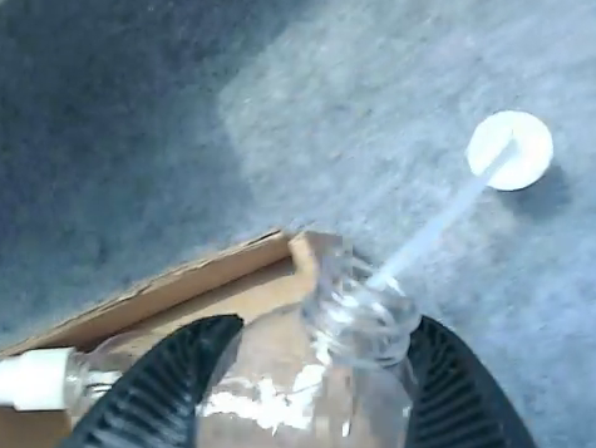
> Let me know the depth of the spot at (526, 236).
19.5 centimetres.
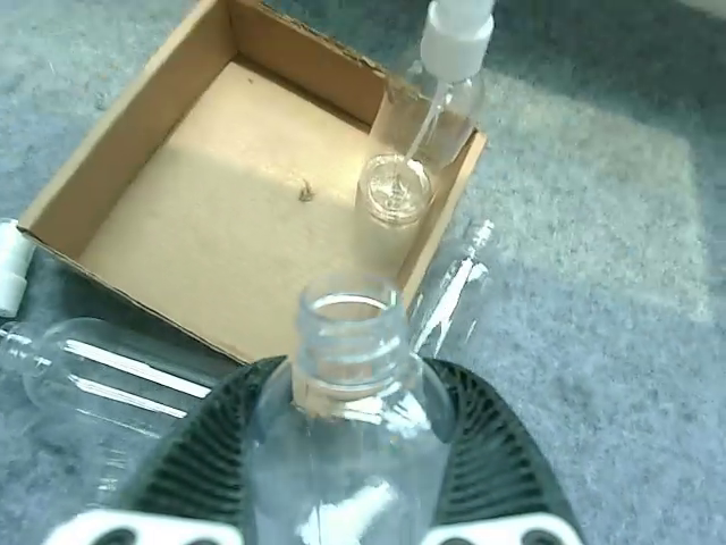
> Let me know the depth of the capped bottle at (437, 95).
19.6 centimetres.
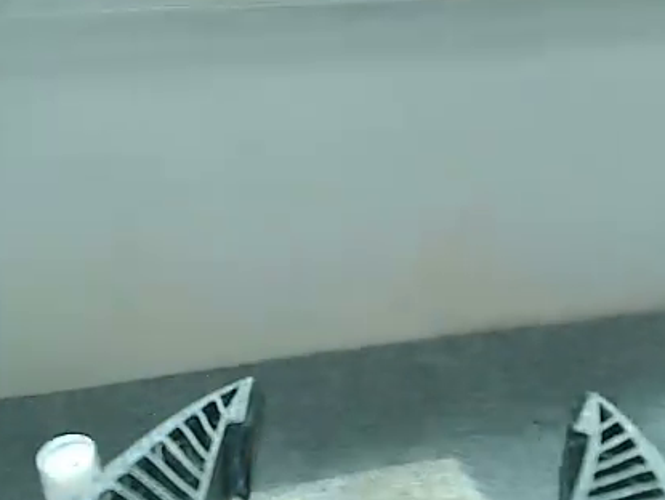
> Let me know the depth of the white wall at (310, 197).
43.8 centimetres.
